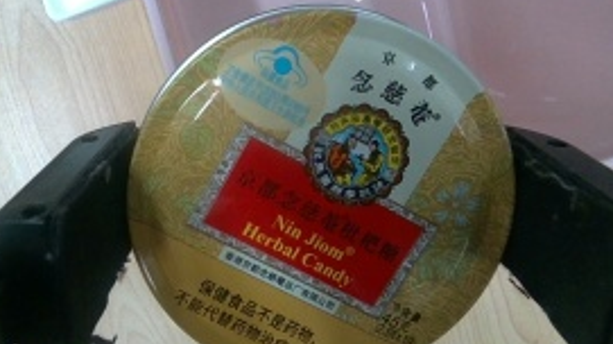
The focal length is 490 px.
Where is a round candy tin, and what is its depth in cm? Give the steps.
Position in the image: (322, 184)
Edge pixels: (130, 192), (512, 192)
Size in the image = 512 − 130 = 382 px
True size ≈ 6.5 cm
Distance = focal length × true size ÷ size in the image = 490 × 6.5 ÷ 382 = 8.3 cm
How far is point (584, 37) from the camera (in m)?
0.19
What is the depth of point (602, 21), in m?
0.18
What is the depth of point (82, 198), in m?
0.07
